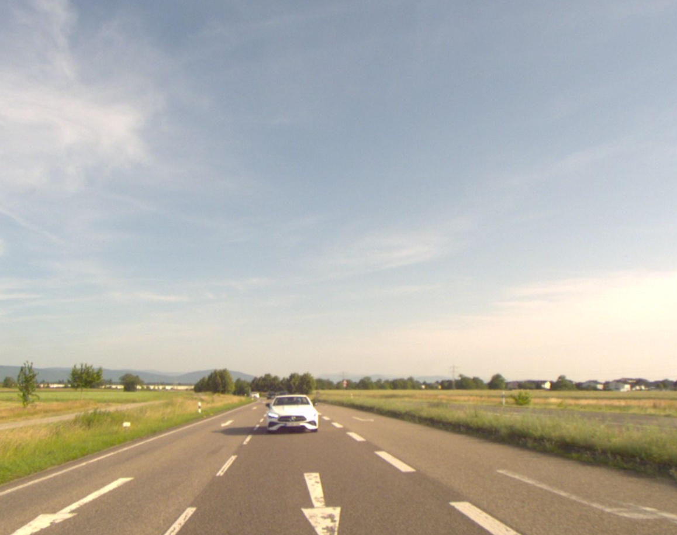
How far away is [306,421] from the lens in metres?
19.3

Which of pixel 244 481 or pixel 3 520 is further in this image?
pixel 244 481

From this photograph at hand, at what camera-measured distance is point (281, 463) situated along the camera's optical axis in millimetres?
11316

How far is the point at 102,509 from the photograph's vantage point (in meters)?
7.06

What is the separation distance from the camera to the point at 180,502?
7.44 m

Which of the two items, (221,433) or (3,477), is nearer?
(3,477)

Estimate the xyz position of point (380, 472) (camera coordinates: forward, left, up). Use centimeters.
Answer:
(993, -82, -396)

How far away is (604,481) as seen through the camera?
8.71 m

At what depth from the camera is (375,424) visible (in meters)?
22.6

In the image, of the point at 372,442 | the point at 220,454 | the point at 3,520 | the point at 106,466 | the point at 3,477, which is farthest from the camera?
the point at 372,442

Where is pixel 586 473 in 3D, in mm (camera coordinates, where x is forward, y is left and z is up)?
(9494, -4446, -3698)

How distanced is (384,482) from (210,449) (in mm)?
7331

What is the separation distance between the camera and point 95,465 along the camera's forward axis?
38.8 ft

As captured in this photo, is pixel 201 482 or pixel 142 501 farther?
pixel 201 482

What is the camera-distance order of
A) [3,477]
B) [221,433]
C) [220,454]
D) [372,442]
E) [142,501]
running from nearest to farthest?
1. [142,501]
2. [3,477]
3. [220,454]
4. [372,442]
5. [221,433]

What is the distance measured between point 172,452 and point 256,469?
4.76m

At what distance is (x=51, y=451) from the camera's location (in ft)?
49.2

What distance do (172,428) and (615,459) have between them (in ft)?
62.9

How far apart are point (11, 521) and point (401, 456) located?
8367 millimetres

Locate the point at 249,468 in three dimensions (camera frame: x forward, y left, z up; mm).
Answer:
(10755, 1924, -4272)

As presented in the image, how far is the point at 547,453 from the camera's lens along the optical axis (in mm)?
11689

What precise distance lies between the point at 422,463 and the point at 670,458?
14.1 ft

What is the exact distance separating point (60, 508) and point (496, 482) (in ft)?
23.2
